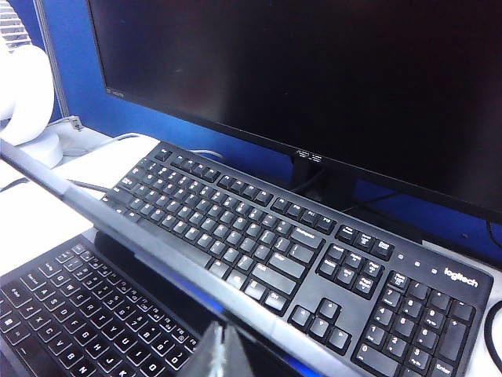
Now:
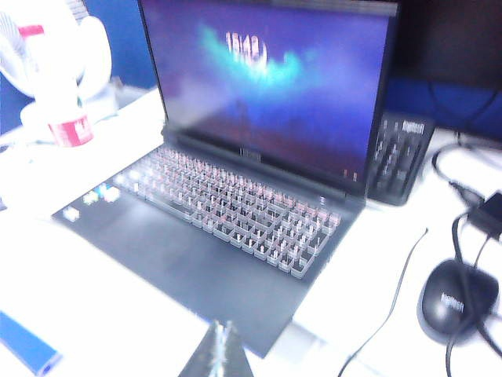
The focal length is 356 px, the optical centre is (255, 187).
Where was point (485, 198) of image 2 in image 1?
out of view
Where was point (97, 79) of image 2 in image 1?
[32, 123]
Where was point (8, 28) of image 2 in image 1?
out of view
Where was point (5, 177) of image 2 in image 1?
out of view
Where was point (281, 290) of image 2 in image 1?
out of view
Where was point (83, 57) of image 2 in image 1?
[13, 94]
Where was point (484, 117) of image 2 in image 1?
out of view
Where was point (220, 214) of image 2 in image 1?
out of view
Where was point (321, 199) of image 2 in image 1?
out of view
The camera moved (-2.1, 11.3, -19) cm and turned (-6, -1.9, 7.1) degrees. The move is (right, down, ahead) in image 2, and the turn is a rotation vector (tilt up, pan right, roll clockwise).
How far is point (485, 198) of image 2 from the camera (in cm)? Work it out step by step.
Match in image 1: out of view, so can't triangulate
Depth by eye ~ 44.7 cm
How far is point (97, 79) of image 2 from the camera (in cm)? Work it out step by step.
Match in image 1: (32, 123)
Lens distortion: small
Without the rotation = (32, 123) rotated by (6, 1.9, -7.1) degrees = (35, 113)
Shift in x = 35 - 97 = -62 px
Pixels from centre = 35 - 255 = -220 px
Depth = (focal length * move right - pixels from centre * move ahead) / shift = (356 * (-2.1) - (-220) * (-19)) / (-62) = (-747.6 - 4180) / (-62) = -4927.6 / (-62) = 79.5 cm
